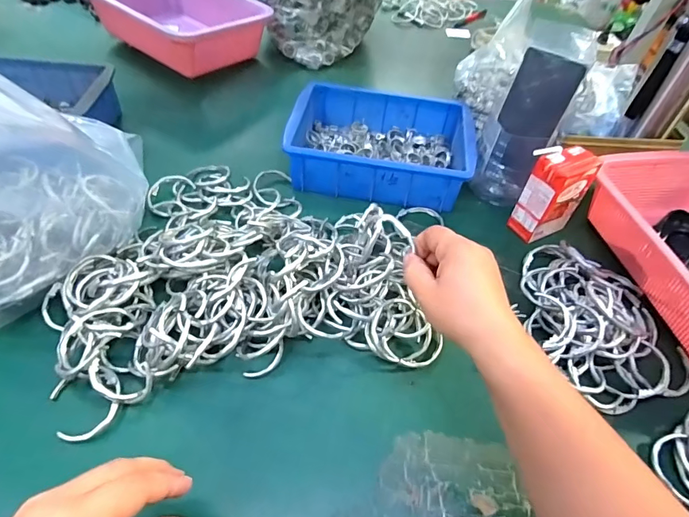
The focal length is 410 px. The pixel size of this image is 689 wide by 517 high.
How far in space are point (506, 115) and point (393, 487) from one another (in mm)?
455

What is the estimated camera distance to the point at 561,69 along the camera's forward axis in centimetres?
48.0

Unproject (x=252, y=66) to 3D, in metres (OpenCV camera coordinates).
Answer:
(-0.177, -0.369, 0.789)

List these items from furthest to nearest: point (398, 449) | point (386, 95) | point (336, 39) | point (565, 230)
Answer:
point (336, 39) > point (386, 95) > point (565, 230) > point (398, 449)

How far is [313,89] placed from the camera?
600mm

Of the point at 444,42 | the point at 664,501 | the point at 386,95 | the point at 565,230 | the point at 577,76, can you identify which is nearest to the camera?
the point at 664,501

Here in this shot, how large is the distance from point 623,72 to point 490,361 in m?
0.662

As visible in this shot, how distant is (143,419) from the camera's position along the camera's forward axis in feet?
1.182

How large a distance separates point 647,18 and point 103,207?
887 mm

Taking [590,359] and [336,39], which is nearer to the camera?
[590,359]

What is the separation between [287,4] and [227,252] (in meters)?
0.560

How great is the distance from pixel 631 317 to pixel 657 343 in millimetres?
40

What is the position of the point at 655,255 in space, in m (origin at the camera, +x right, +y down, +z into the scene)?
(0.327, -0.003, 0.431)

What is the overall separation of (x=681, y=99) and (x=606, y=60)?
0.268 metres

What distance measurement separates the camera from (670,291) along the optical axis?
43.0cm

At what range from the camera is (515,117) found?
1.722 ft

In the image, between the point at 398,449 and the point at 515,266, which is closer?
the point at 398,449

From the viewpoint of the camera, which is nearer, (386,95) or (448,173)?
(448,173)

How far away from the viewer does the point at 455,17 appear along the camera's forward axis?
95.6 cm

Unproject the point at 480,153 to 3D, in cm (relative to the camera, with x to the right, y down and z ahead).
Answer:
(18.4, -14.3, 55.5)

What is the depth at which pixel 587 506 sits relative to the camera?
0.816 ft

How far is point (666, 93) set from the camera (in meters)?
0.569

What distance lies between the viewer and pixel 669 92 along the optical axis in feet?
1.855
